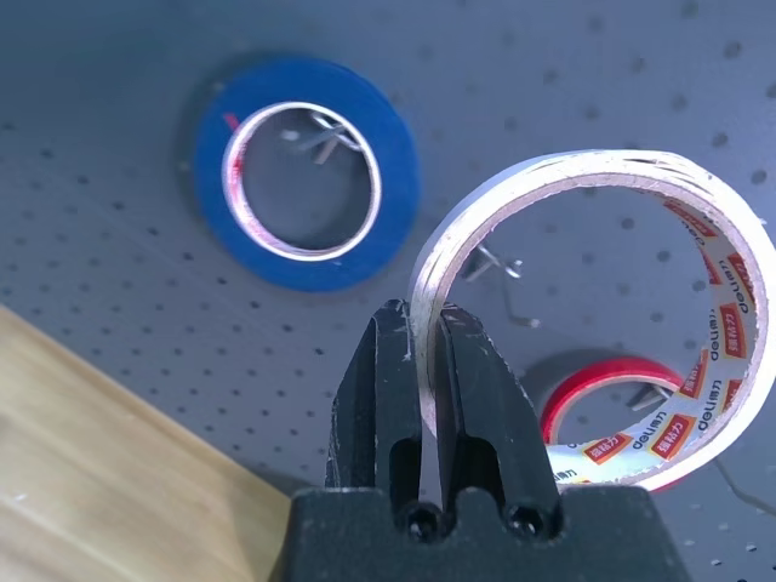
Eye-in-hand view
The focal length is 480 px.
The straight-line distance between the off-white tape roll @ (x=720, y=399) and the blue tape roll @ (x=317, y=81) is 19.8cm.
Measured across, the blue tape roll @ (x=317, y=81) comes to 11.6cm.
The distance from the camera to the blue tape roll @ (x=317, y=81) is 22.2cm.
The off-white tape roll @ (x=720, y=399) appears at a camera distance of 12.7cm.
